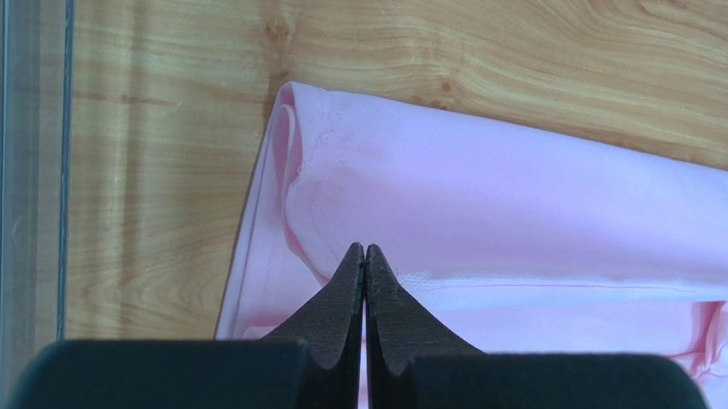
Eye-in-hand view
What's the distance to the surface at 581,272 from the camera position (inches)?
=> Maybe 12.0 in.
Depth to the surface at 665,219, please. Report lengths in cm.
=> Depth: 32.6 cm.
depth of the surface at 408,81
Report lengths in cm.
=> The depth is 23.9 cm.
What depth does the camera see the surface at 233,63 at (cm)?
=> Its depth is about 20.4 cm.
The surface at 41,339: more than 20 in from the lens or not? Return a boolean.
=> False
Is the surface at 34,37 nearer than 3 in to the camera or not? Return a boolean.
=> False
